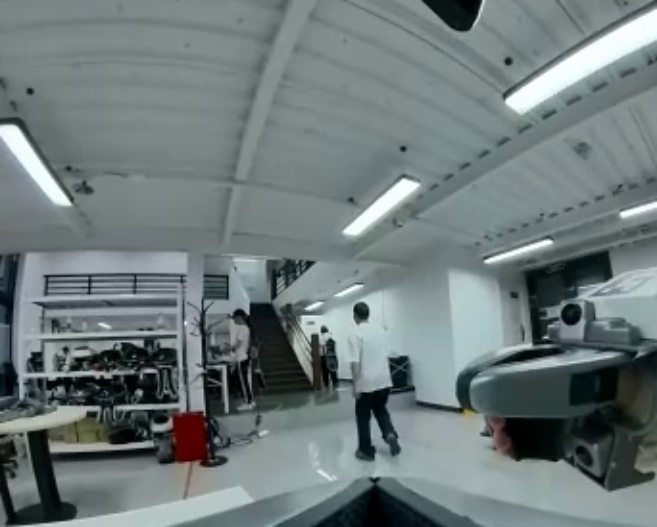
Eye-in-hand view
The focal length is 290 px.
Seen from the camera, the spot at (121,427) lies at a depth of 2.60 m.
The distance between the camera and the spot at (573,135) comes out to 2.11 m.
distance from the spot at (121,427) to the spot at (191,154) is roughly 2.88 m
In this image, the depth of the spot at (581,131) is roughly 2.04 m.
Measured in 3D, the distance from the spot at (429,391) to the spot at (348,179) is 3.70 m.
